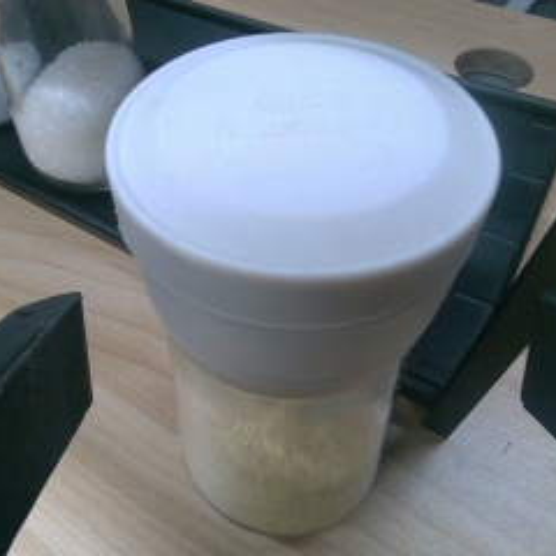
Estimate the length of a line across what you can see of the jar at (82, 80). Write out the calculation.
Physical size ≈ 5.8 cm
Opposite edges: (10, 104), (140, 62)
Size in pixels = √((140 − 10)² + (104 − 62)²) = 137 px
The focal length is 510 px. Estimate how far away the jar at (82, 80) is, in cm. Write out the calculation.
Depth = focal length × physical size ÷ size in pixels = 510 × 5.8 ÷ 137 = 21.6 cm
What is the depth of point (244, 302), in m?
0.06
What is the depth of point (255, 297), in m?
0.06
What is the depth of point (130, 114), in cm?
7.4
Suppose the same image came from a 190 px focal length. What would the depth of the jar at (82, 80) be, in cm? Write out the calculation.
Depth = focal length × physical size ÷ size in pixels = 190 × 5.8 ÷ 137 = 8.0 cm
